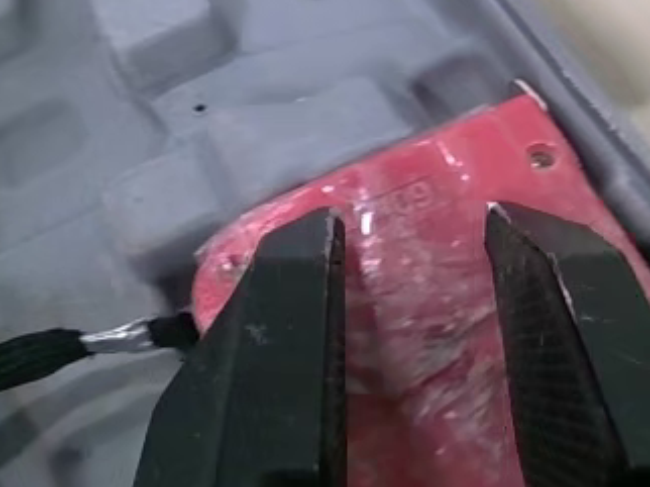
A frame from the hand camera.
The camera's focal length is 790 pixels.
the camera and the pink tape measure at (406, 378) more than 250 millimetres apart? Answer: No
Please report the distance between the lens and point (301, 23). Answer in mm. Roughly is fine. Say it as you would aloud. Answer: One hundred forty millimetres
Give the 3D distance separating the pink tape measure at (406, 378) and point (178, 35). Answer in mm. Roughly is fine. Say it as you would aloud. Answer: Seventy-three millimetres
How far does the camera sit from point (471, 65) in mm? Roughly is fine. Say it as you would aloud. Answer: One hundred twenty-nine millimetres
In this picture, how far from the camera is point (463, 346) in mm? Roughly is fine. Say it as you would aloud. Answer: Ninety-nine millimetres
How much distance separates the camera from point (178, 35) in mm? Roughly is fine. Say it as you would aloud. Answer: One hundred thirty-five millimetres
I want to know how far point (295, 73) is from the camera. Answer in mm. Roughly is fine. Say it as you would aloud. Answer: One hundred thirty-five millimetres
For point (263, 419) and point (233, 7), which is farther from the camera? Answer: Point (233, 7)
